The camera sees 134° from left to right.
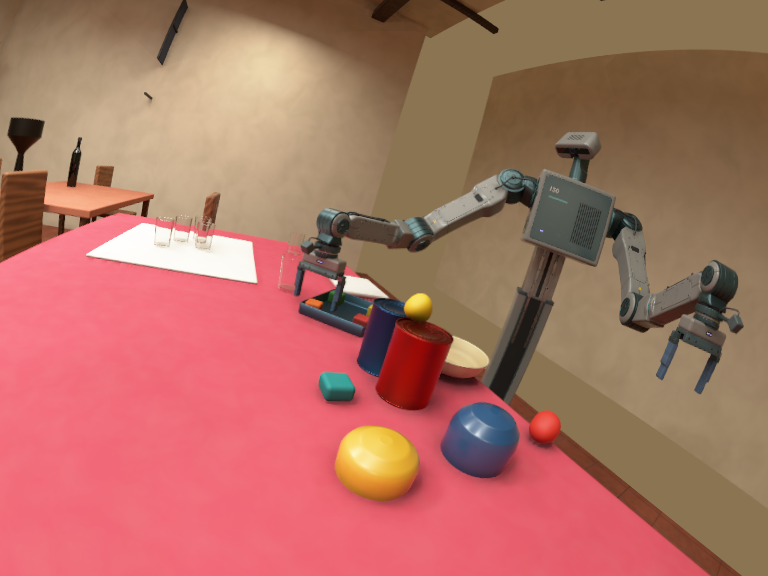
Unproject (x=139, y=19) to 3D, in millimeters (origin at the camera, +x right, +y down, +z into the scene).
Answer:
(-3179, -3491, 2350)

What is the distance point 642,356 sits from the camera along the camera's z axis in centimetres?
252.5

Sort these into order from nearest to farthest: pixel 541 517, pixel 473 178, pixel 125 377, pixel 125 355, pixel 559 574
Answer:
1. pixel 559 574
2. pixel 541 517
3. pixel 125 377
4. pixel 125 355
5. pixel 473 178

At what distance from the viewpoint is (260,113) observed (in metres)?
3.572

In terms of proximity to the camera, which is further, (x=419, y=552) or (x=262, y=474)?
(x=262, y=474)

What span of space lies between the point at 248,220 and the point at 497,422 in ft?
13.802

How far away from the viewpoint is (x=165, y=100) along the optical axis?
2986mm

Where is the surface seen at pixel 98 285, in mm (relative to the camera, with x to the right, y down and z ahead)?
(-656, -6, 551)

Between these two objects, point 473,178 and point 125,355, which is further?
point 473,178

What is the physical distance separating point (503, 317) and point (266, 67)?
4663 millimetres

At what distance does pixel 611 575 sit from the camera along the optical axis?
0.704ft

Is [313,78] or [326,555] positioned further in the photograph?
[313,78]

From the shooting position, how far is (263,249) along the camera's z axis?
4.562 feet

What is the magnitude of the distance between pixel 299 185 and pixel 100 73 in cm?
334.6

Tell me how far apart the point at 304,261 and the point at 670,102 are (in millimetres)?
4206

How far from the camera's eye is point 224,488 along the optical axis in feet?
0.871

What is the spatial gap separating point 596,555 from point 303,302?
79.1cm

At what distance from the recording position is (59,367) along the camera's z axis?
0.957ft

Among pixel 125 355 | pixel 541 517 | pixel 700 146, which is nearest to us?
pixel 541 517

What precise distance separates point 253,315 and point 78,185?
10.135ft

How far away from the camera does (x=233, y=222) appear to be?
12.822 ft

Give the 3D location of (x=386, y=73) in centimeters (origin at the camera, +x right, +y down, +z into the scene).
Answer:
(3.6, -307.7, 400.6)

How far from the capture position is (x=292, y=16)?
320.7 cm
